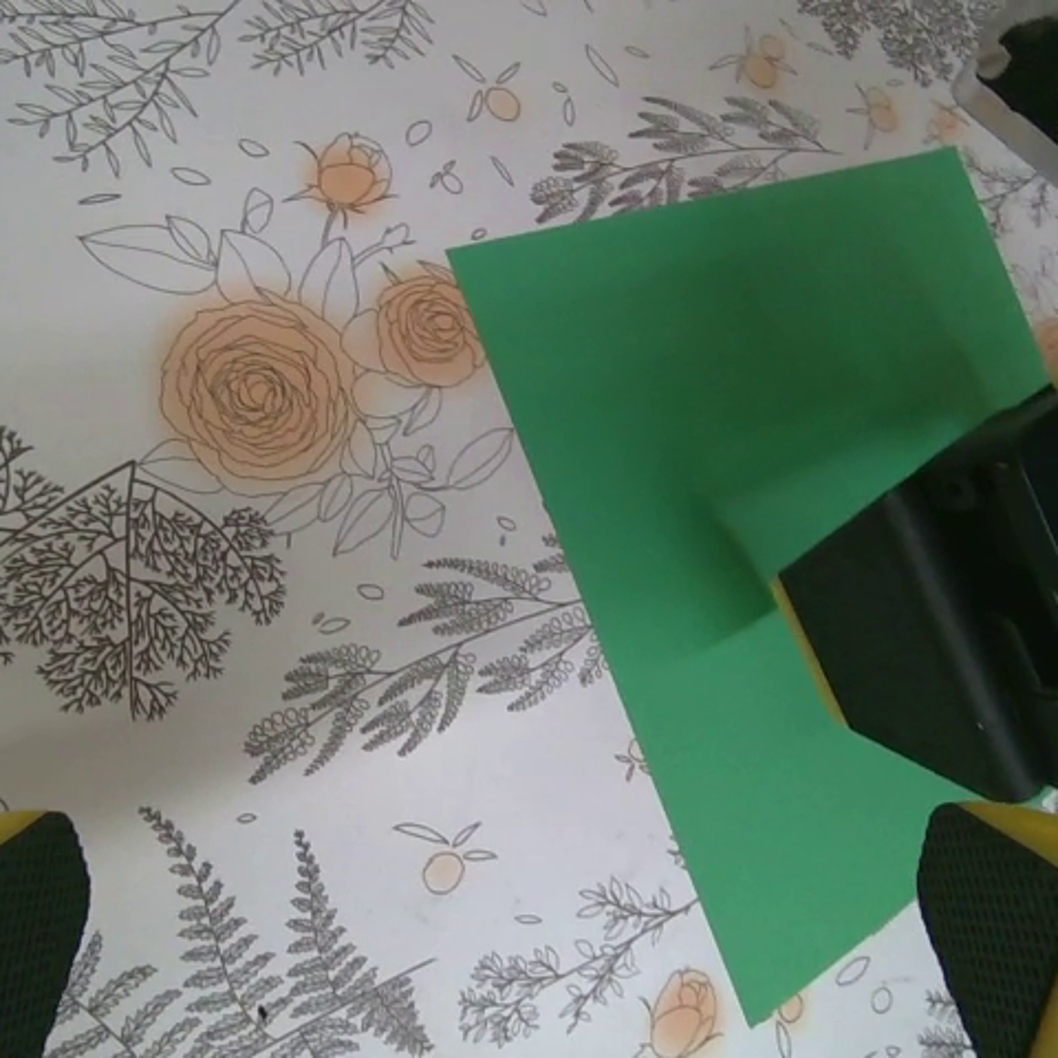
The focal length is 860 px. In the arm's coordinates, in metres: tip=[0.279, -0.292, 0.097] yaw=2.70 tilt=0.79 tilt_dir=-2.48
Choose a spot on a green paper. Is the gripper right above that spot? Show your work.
Green paper: at (724, 369)
Where the gripper would land: (328, 799)
Offset right in the picture ≈ 0.100 m
Offset up in the picture ≈ 0.104 m
Picture right, in the arm's axes = (cos(yaw), sin(yaw)) = (cos(2.70), sin(2.70)) = (-0.904, 0.427)
Picture up, in the arm's axes = (-sin(yaw), cos(yaw)) = (-0.427, -0.904)
Move = offset right × picture right + offset up × picture up = 0.100 × (-0.904, 0.427) + 0.104 × (-0.427, -0.904) = (-0.135, -0.051) m
New position = tip + move = (0.279, -0.292) + (-0.135, -0.051) = (0.144, -0.343) m
Distance to move = √((-0.135)² + (-0.051)²) = 0.144 m
Lined up (within 0.02 m)? 0.144 ≥ 0.02, so no
